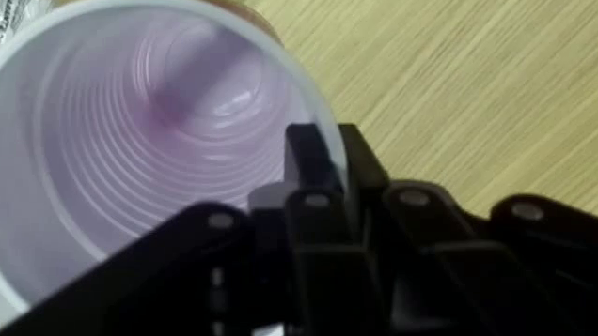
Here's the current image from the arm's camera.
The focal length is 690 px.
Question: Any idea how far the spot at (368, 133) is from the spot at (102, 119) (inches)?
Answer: 6

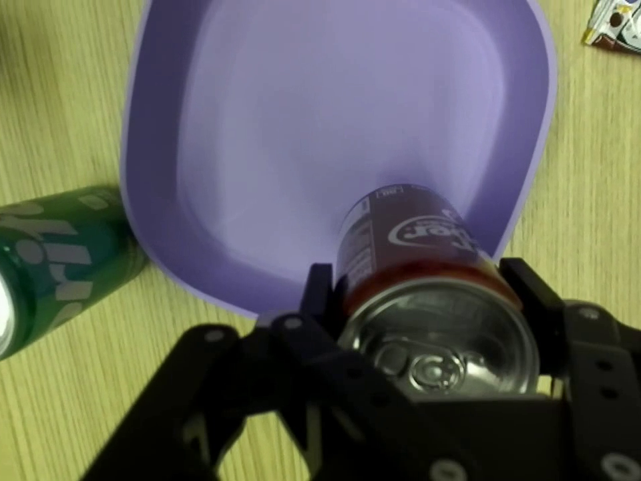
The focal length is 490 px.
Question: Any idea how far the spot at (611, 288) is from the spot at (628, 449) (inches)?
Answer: 8

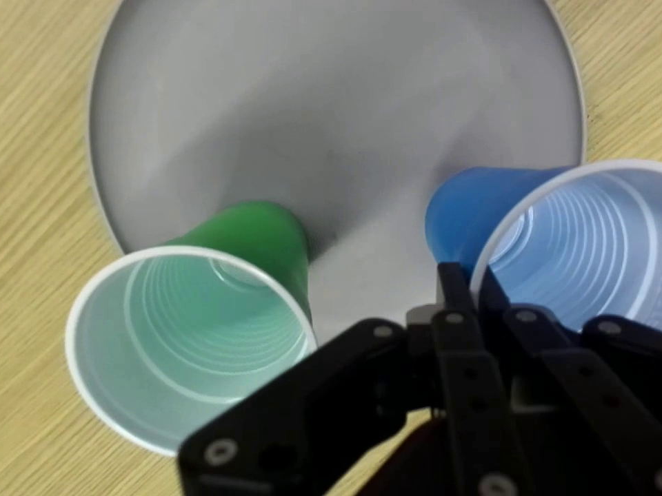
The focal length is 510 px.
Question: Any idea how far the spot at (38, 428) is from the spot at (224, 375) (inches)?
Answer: 8

